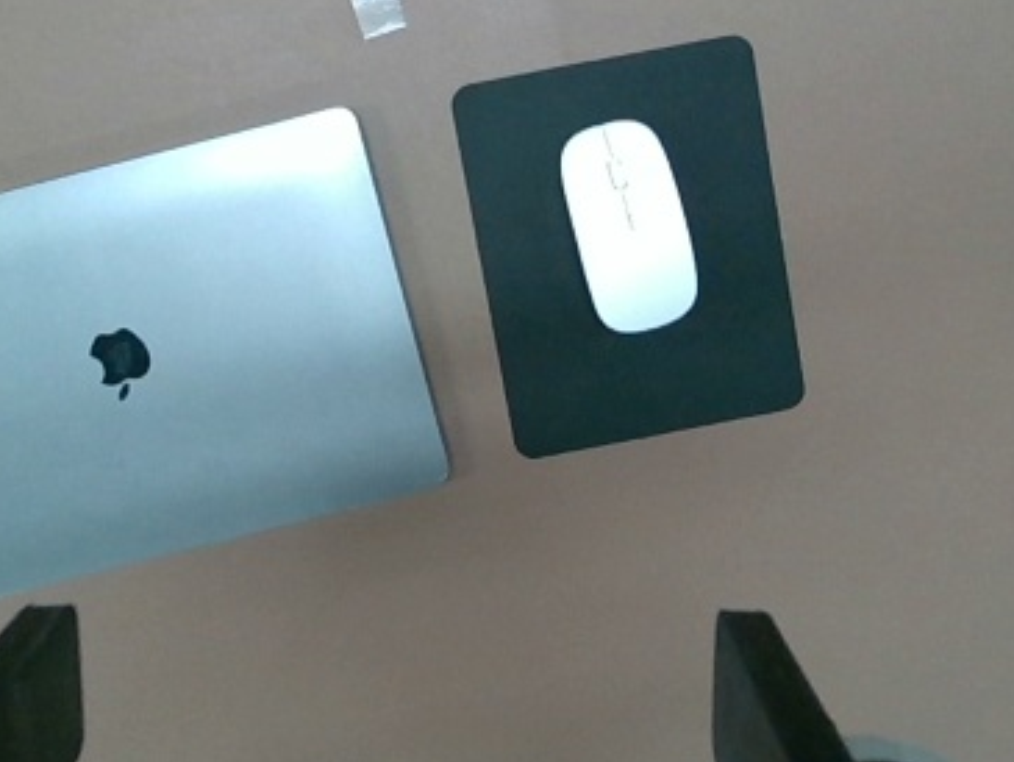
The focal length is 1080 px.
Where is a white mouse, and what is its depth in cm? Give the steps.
Pixel: (632, 226)
Edges: (604, 123), (655, 328)
Size in pixels = √((655 − 604)² + (328 − 123)²) = 211 px
True size ≈ 11.5 cm
Depth = focal length × true size / size in pixels = 1080 × 11.5 / 211 = 58.9 cm
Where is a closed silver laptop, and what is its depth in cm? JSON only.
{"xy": [126, 357], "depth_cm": 56.9}
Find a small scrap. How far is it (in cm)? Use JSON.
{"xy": [376, 4], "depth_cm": 56.3}
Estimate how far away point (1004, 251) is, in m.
0.588
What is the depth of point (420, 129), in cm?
57.2
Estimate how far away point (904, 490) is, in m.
0.603
